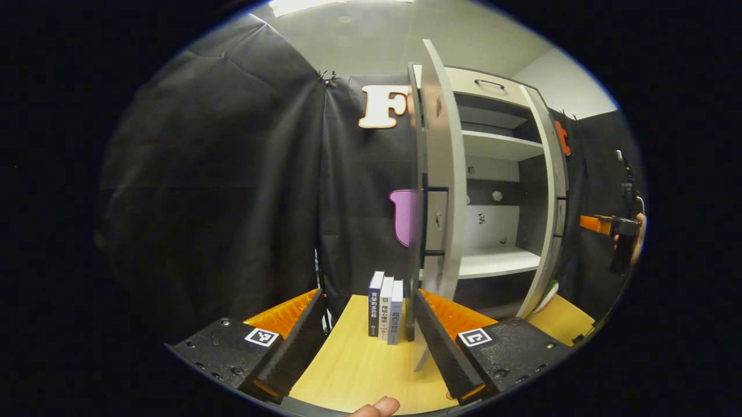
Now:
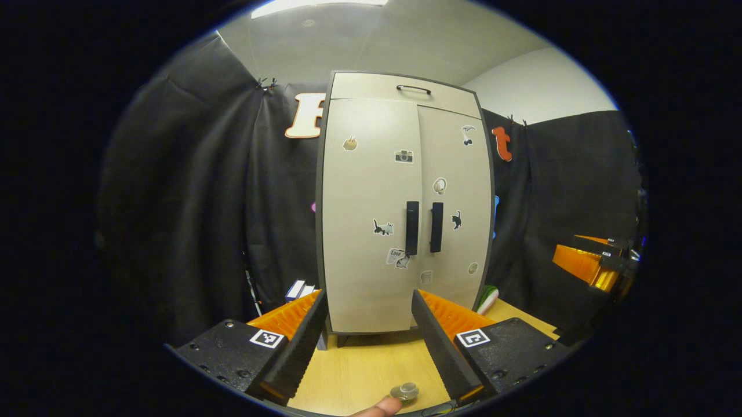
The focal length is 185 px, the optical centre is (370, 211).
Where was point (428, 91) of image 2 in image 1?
[501, 86]
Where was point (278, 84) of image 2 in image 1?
[340, 77]
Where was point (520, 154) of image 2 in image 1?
[576, 148]
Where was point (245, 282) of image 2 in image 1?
[314, 275]
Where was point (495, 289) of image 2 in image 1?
[556, 284]
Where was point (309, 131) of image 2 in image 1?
[383, 121]
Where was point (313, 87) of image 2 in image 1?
[378, 80]
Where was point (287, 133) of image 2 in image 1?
[361, 123]
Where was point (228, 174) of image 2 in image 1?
[302, 162]
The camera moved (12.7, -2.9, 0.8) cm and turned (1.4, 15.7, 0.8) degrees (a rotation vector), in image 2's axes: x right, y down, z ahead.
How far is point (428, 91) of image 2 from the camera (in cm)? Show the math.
In image 1: (501, 86)
Lens distortion: too large to triangulate
Estimated depth ≈ 44.3 cm
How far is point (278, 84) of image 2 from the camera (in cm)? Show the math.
In image 1: (340, 77)
Lens distortion: too large to triangulate
Estimated depth ≈ 69.7 cm
